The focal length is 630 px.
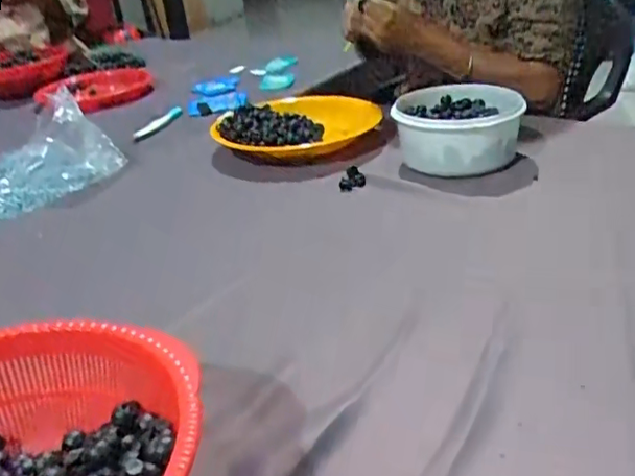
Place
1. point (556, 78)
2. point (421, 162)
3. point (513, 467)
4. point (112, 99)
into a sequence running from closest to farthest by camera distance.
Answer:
point (513, 467) < point (421, 162) < point (556, 78) < point (112, 99)

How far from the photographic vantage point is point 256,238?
4.103ft

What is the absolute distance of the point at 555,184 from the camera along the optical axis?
0.763 metres

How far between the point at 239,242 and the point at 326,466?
895 mm

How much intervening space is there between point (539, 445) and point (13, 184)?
713mm

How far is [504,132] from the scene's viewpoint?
0.730 metres

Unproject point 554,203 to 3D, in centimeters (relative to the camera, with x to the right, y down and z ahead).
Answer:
(30.2, -4.5, 79.0)

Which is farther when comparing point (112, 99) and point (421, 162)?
point (112, 99)

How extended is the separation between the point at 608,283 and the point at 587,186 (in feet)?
0.598

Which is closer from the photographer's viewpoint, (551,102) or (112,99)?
(551,102)

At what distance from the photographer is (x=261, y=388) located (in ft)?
1.528

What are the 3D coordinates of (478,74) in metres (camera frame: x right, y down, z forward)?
(0.258, -0.262, 0.998)

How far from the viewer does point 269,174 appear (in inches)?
34.17

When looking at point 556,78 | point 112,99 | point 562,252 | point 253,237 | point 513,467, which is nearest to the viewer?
point 513,467

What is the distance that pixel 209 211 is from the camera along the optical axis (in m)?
1.230

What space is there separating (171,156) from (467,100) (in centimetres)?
55.6

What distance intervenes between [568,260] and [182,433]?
693 mm

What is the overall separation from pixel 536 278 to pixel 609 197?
174 millimetres

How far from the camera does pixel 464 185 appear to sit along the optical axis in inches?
30.39

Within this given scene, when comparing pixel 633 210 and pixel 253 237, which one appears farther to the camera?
pixel 253 237

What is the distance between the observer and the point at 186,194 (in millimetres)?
1203

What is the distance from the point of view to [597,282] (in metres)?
0.870

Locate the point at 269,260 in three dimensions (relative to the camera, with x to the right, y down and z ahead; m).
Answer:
(-0.095, 0.045, 1.277)
